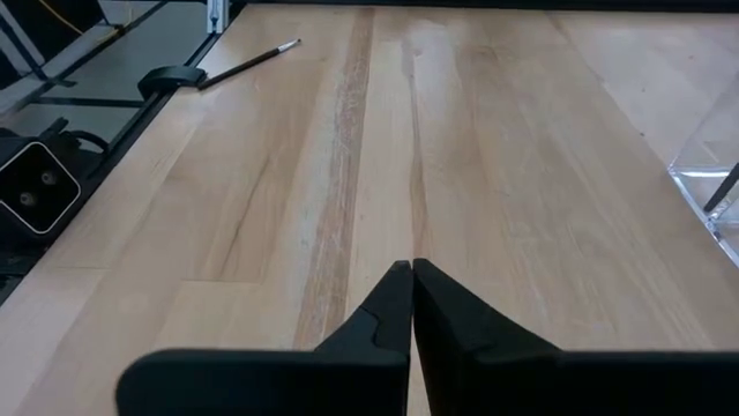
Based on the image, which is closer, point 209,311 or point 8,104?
point 209,311

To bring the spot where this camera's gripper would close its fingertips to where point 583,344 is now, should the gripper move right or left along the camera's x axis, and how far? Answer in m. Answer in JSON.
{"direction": "right", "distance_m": 0.096}

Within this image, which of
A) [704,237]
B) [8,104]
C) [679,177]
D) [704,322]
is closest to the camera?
[704,322]

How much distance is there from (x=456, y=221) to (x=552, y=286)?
6.9 centimetres

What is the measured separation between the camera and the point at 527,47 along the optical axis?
0.436m

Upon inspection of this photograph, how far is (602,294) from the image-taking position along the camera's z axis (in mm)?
211

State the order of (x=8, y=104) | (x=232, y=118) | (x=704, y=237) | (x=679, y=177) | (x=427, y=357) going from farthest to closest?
(x=8, y=104), (x=232, y=118), (x=679, y=177), (x=704, y=237), (x=427, y=357)

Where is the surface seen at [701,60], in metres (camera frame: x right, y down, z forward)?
(0.365, -0.164, 0.416)

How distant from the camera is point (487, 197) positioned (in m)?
0.264

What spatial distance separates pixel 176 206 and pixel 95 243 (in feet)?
0.168

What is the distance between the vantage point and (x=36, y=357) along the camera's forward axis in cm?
18.5

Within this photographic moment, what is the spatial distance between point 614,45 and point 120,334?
55.0cm

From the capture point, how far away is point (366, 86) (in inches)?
14.67

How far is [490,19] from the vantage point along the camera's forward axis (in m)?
0.496

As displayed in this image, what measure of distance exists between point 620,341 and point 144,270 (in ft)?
0.870

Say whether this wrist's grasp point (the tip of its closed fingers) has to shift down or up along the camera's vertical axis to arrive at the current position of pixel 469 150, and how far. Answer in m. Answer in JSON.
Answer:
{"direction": "up", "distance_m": 0.064}

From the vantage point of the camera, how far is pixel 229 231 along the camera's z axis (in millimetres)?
242

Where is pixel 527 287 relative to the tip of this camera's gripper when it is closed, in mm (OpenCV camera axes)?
(77, 26, 105)

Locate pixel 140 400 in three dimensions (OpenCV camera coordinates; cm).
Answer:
(-2.3, 1.9, 3.7)

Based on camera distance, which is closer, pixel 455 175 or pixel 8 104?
pixel 455 175

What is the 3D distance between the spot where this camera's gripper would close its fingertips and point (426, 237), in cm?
13.2

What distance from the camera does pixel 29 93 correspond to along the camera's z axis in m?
1.998

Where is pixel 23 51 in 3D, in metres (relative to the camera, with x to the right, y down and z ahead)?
(-1.939, -0.867, 2.070)

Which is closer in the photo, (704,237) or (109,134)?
(704,237)

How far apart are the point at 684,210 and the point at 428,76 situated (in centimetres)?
24.5

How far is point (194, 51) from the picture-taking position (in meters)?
0.427

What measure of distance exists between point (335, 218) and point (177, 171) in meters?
0.132
